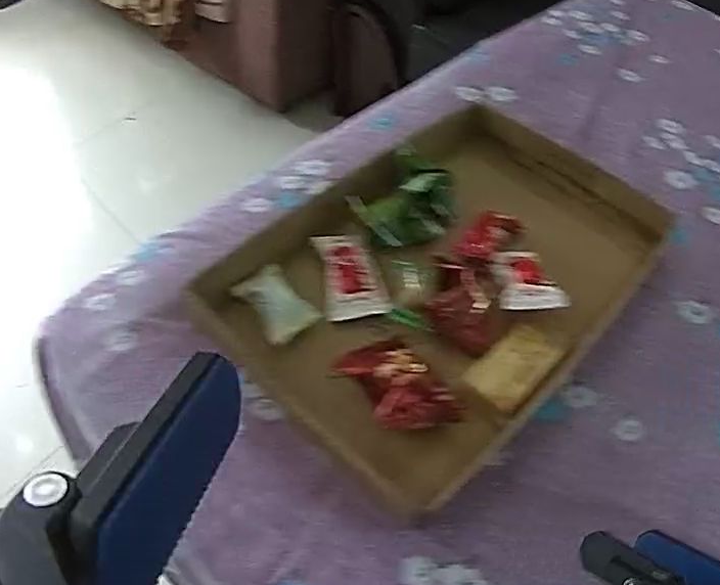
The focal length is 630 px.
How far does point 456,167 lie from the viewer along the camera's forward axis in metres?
0.505

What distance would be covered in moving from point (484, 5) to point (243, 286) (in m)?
1.271

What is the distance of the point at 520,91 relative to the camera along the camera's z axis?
57.2 centimetres

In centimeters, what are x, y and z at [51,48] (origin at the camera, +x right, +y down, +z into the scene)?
(-117.1, -81.7, 198.8)

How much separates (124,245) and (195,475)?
143.7 cm

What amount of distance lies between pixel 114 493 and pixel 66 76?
7.080ft

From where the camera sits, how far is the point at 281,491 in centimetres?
33.6

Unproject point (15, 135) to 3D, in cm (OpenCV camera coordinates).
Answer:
(-107.9, -42.1, 168.6)

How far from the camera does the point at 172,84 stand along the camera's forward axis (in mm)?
1828

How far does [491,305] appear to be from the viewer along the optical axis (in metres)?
0.394

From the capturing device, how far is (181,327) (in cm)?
40.1

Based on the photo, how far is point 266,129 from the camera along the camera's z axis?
66.66 inches

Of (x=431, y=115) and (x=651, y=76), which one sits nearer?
(x=431, y=115)

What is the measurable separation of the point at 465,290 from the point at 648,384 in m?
0.139

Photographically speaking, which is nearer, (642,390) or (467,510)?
(467,510)

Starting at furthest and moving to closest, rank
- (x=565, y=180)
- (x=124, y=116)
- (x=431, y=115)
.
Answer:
(x=124, y=116), (x=431, y=115), (x=565, y=180)

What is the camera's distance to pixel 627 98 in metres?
0.579

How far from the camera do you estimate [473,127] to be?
517 mm

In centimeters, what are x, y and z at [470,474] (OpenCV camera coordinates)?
(5.4, 9.5, 31.4)

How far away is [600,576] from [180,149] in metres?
1.619

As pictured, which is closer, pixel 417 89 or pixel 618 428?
pixel 618 428

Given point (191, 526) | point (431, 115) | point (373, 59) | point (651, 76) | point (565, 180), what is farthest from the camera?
point (373, 59)

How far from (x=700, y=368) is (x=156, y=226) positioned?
1324 mm
